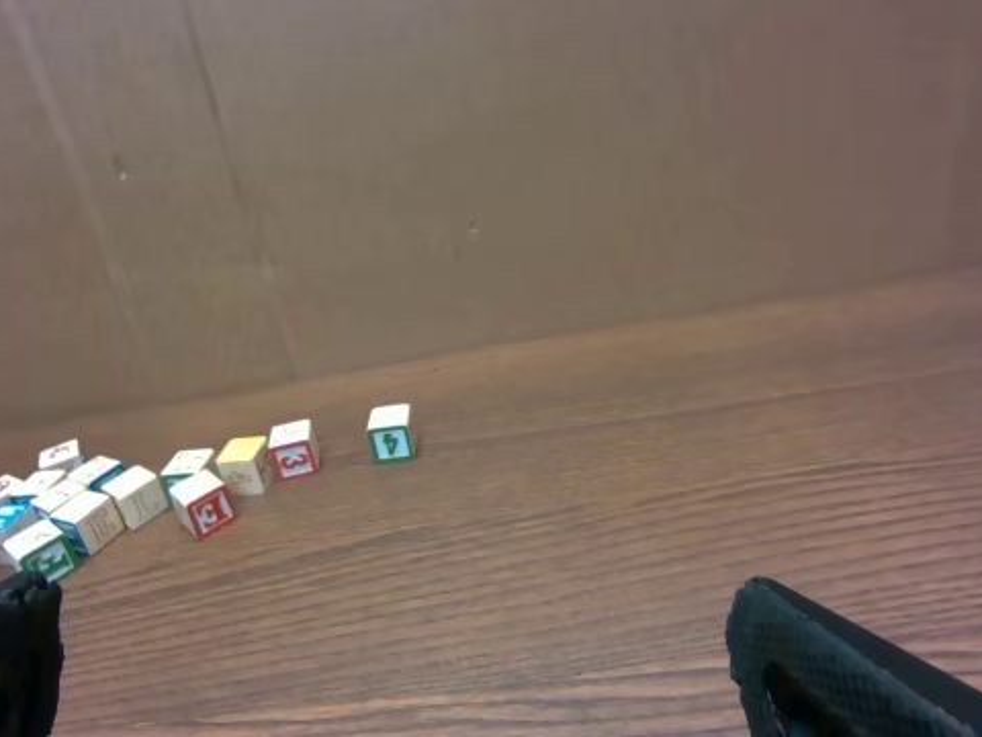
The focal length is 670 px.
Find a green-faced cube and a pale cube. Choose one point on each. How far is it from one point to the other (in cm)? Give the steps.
Green-faced cube: pixel (391, 443), depth ≈ 47.8 cm
Pale cube: pixel (138, 494), depth ≈ 46.7 cm
Gap in the image plane ≈ 18.2 cm
Depth gap = 47.8 - 46.7 = 1.1 cm
Total distance = √(gap in the image plane² + depth gap²) = √(18.2² + 1.1²) = 18.2 cm
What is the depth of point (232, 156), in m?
0.565
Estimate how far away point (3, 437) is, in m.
0.671
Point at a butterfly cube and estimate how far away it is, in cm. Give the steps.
Location: (291, 439)
Opposite edges: (288, 425), (299, 475)
Apparent size = √((299 - 288)² + (475 - 425)²) = 51 px
Real size ≈ 3.7 cm
Distance = focal length × real size / apparent size = 670 × 3.7 / 51 = 48.6 cm
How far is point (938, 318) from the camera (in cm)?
51.3
